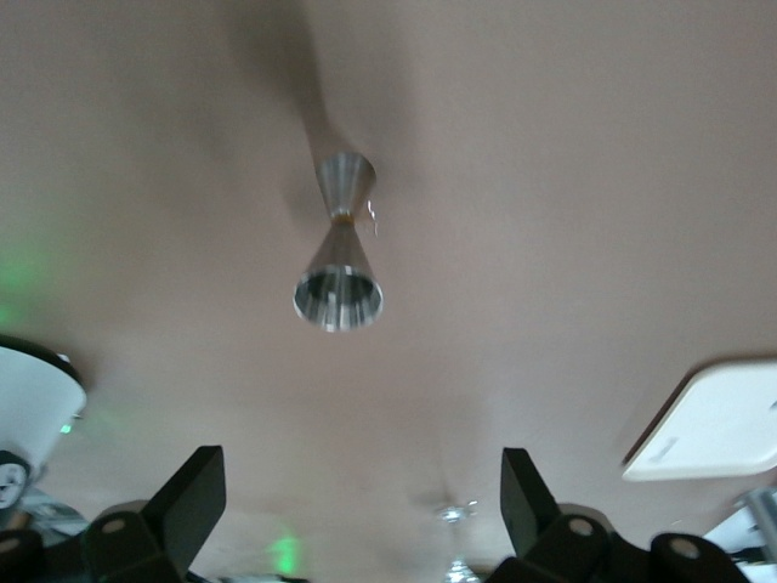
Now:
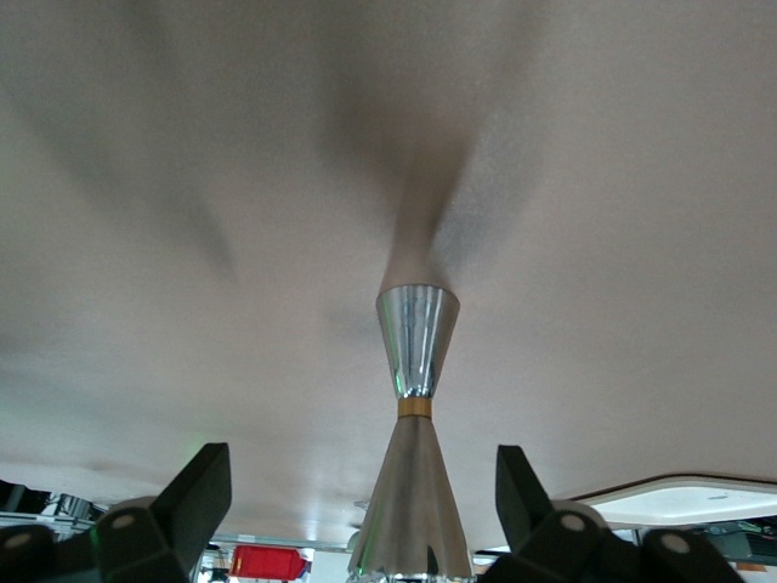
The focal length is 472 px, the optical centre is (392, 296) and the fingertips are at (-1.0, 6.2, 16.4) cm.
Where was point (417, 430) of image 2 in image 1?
[341, 229]
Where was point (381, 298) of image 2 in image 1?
[317, 170]
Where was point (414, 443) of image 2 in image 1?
[336, 232]
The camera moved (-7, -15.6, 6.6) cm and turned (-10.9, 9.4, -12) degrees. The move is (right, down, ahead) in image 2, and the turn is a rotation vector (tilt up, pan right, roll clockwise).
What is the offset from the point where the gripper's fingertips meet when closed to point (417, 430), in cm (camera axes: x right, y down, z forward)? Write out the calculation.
In image 1: (341, 229)
Lens distortion: small
With the camera's turn undone = (341, 229) rotated by (10.9, -9.4, 12) degrees = (283, 112)
Shift in y = 112 - 430 = -318 px
Pixels from centre = 112 - 296 = -184 px
Depth = (focal length * move down - pixels from centre * move ahead) / shift = (472 * (-15.6) - (-184) * 6.6) / (-318) = (-7363.2 - (-1214.4)) / (-318) = -6148.8 / (-318) = 19.3 cm
Right of the camera = (x - centre x) * depth / focal length = (417 - 392) * 19.3 / 472 = 1.0 cm
Down from the camera = (y - centre y) * depth / focal length = (430 - 296) * 19.3 / 472 = 5.5 cm
From the fingertips = (right, down, depth) - fingertips = (1.0, 5.5, 19.3) - (-1.0, 6.2, 16.4) = (2.0, -0.7, 2.9) cm
Between the fingers? no
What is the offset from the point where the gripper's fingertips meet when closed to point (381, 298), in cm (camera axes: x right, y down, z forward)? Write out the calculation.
In image 1: (317, 170)
Lens distortion: small
With the camera's turn undone = (317, 170) rotated by (10.9, -9.4, 12) degrees = (268, 37)
Shift in y = 37 - 298 = -261 px
Pixels from centre = 37 - 296 = -259 px
Depth = (focal length * move down - pixels from centre * move ahead) / shift = (472 * (-15.6) - (-259) * 6.6) / (-261) = (-7363.2 - (-1709.4)) / (-261) = -5653.8 / (-261) = 21.7 cm
Right of the camera = (x - centre x) * depth / focal length = (381 - 392) * 21.7 / 472 = -0.5 cm
Down from the camera = (y - centre y) * depth / focal length = (298 - 296) * 21.7 / 472 = 0.1 cm
From the fingertips = (right, down, depth) - fingertips = (-0.5, 0.1, 21.7) - (-1.0, 6.2, 16.4) = (0.5, -6.1, 5.3) cm
Between the fingers? no
